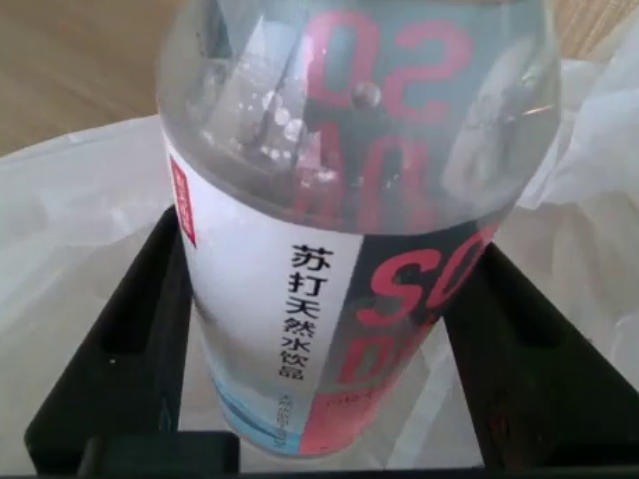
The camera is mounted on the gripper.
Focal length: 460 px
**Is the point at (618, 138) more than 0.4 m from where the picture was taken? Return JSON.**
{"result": false}

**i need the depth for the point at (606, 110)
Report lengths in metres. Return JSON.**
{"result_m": 0.207}

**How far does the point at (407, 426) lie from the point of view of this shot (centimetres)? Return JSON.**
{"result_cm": 18.4}

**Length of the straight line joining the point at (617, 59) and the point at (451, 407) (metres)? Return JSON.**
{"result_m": 0.155}

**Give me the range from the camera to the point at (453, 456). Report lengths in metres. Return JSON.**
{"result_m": 0.178}

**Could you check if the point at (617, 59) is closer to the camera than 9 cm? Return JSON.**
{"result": false}

